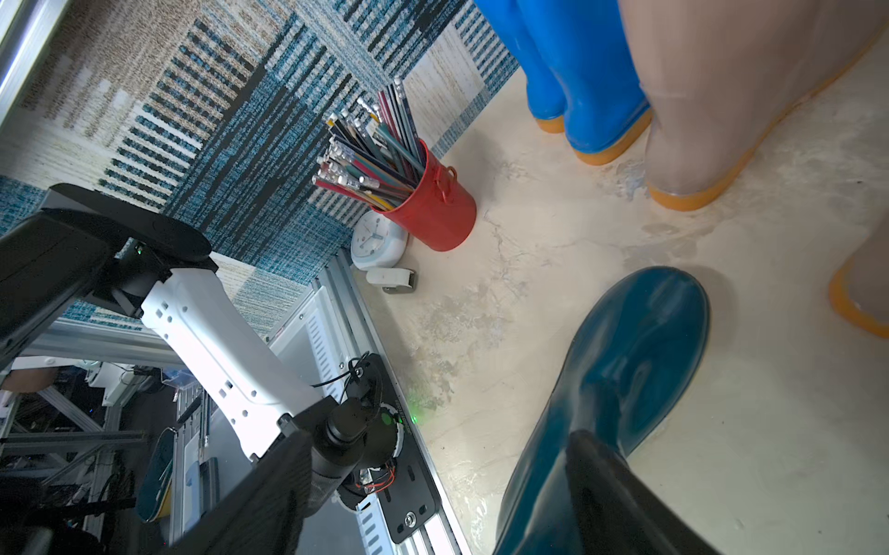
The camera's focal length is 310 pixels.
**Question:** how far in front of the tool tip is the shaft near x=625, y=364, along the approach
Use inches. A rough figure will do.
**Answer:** 5 inches.

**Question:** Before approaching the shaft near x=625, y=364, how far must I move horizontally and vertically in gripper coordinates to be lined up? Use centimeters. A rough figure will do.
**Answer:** It's 14 centimeters right and 8 centimeters down.

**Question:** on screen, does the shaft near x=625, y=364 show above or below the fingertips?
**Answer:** In the photo, the shaft near x=625, y=364 is above the fingertips.

